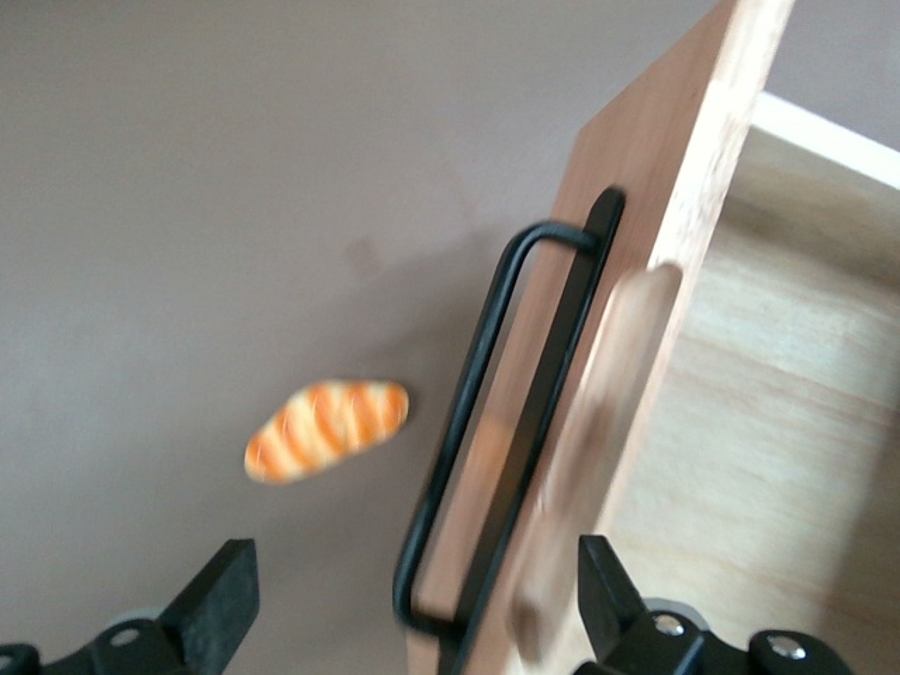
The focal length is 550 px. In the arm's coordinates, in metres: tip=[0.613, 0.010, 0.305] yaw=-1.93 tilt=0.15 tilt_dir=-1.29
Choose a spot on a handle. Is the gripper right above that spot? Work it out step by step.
Handle: at (592, 242)
Spot straight below the gripper: (394, 382)
Gap right in the picture ≈ 0.067 m
Gap up in the picture ≈ 0.086 m
Picture right, in the arm's axes = (cos(yaw), sin(yaw)) = (cos(-1.93), sin(-1.93)) = (-0.352, -0.936)
Picture up, in the arm's axes = (-sin(yaw), cos(yaw)) = (0.936, -0.352)
Move = gap right × picture right + gap up × picture up = 0.067 × (-0.352, -0.936) + 0.086 × (0.936, -0.352) = (0.057, -0.093) m
Goal = tip + move = (0.613, 0.010) + (0.057, -0.093) = (0.670, -0.083) m
Length of the move = √(0.057² + (-0.093)²) = 0.109 m
Lined up (within 0.02 m)? 0.109 ≥ 0.02, so no
